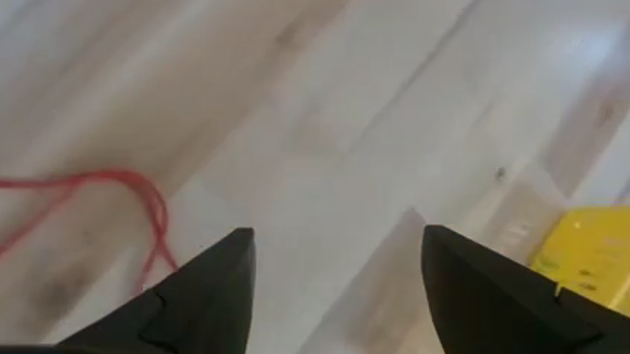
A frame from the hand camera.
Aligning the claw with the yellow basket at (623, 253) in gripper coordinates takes 14cm right and 6cm down.
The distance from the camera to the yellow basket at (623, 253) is 23cm.
